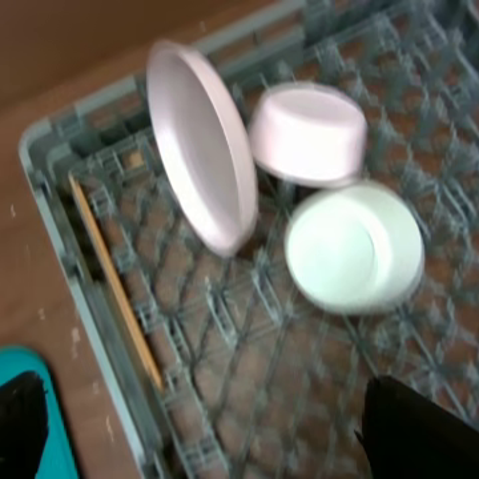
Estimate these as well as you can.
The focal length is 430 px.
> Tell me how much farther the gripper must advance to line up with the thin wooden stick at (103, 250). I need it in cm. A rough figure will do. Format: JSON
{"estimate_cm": 35}
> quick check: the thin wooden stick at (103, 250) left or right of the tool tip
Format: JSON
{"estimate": "left"}
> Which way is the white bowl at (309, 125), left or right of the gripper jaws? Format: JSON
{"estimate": "right"}
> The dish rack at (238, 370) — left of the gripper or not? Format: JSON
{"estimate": false}
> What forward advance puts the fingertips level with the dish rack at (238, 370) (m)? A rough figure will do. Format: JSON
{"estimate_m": 0.28}
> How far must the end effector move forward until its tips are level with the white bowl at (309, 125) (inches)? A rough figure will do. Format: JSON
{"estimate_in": 12}
